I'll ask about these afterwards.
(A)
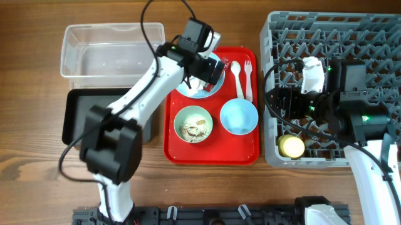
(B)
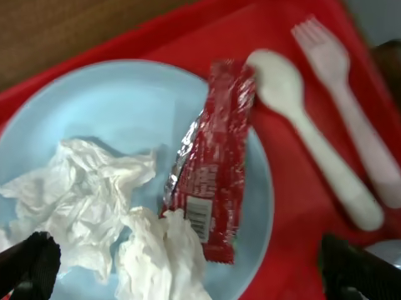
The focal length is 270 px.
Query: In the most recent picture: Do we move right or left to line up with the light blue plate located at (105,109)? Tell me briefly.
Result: It's left for the light blue plate located at (105,109).
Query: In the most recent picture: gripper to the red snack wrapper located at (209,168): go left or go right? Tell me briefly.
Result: Right.
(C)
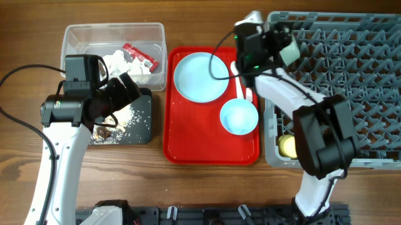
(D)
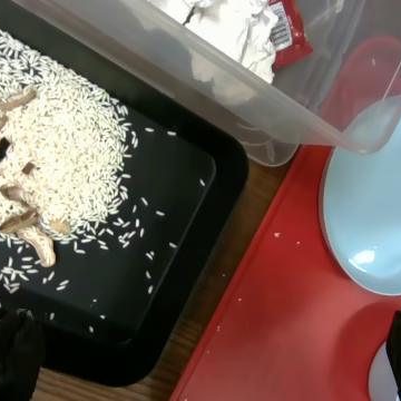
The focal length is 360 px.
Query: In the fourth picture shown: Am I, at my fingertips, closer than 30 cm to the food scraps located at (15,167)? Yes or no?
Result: Yes
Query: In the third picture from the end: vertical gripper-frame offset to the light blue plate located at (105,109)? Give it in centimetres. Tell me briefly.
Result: Go 1.5 cm up.
